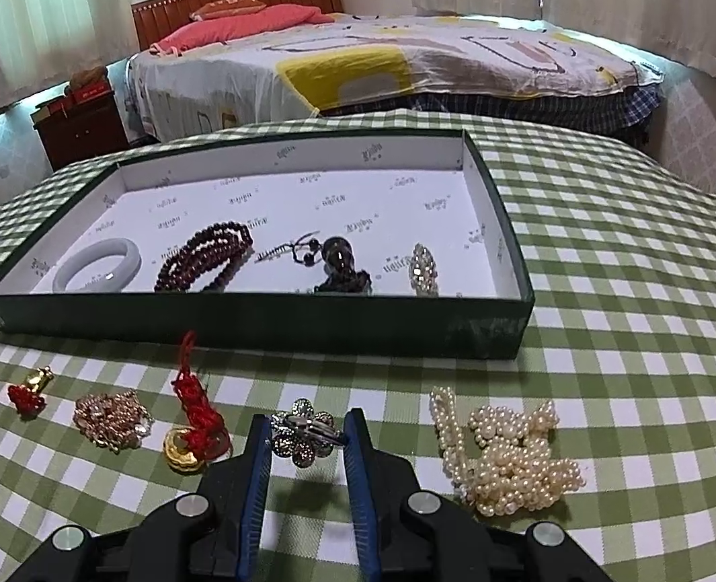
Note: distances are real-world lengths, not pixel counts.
Q1. Give an estimate of the distance between the point at (423, 8) and the point at (5, 543). Use a full sentence.
A1. Measured point to point, the point at (423, 8) and the point at (5, 543) are 95.5 inches apart.

Q2. Estimate depth: the point at (122, 81). Use a full sentence.
A2. The image puts the point at (122, 81) at a depth of 74.3 inches.

Q3. From the camera's point of view, is the point at (576, 82) or the point at (244, 42) farther away? Use a full sentence.
A3. Of the point at (244, 42) and the point at (576, 82), the camera is farther from the point at (244, 42).

Q4. The point at (423, 8) or the point at (541, 65): which one is nearer the camera? Use a full sentence.
A4. Between the point at (423, 8) and the point at (541, 65), the one closer to the camera is the point at (541, 65).

Q5. What's the distance from my viewpoint to the point at (22, 247)? Use a full sentence.
A5. The distance between the camera and the point at (22, 247) comes out to 9.3 inches.

Q6. What is the depth value of the point at (5, 543)? Use a full sentence.
A6. The point at (5, 543) appears at a camera distance of 4.0 inches.

Q7. Measure the point at (22, 247) to the point at (122, 81), straight line. Use a full sentence.
A7. In the real scene, the point at (22, 247) and the point at (122, 81) are separated by 91.0 inches, point to point.

Q8. Measure the straight-line distance from the point at (541, 65) to the point at (244, 42). Use a full sentence.
A8. A string stretched from the point at (541, 65) to the point at (244, 42) would measure 50.0 inches.

